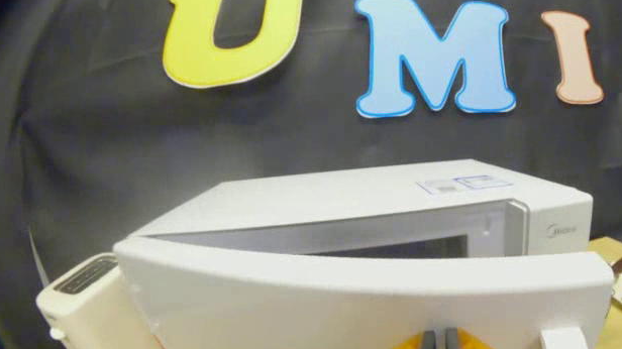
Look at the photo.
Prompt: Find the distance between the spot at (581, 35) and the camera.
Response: 0.577m

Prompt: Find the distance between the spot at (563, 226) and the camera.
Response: 0.215m

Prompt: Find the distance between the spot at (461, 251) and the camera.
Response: 0.256m

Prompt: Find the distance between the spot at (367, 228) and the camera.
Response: 0.253m

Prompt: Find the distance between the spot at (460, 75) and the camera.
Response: 0.608m

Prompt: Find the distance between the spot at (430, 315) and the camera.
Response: 0.122m

